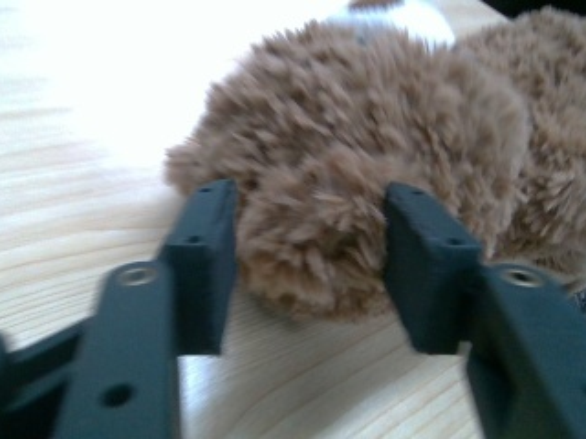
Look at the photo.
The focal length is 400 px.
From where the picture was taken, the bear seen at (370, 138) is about 0.126 m away.
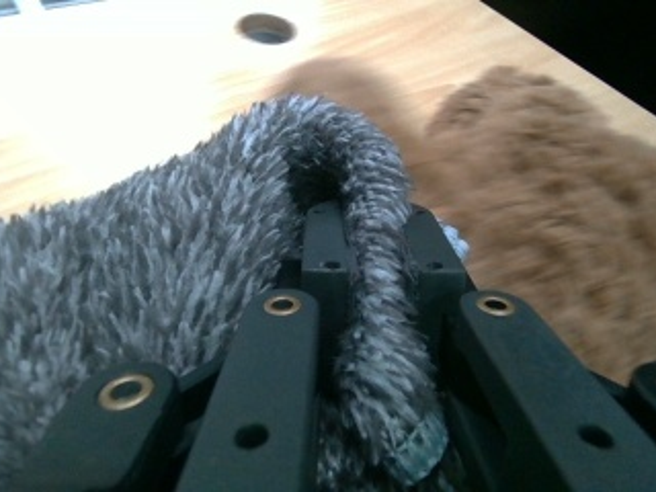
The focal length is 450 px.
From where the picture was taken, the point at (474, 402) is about 0.074 m away.
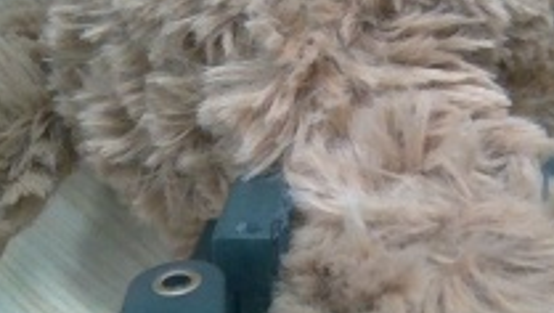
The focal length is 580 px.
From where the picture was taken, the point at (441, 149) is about 0.077 m away.
